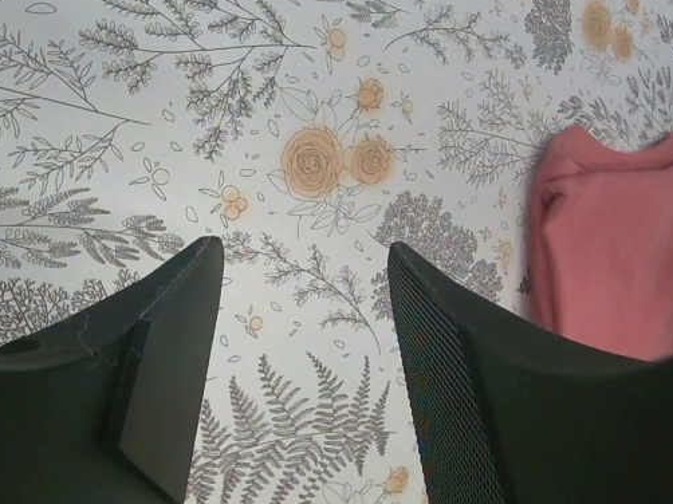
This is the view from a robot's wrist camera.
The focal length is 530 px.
### The white cloth near <90, 63> sits on which side of the fingers, left or right?
left

### In the direction the fingers point, how far is the white cloth near <90, 63> ahead of the jaws? [inches] Leave out the unit.
4.3

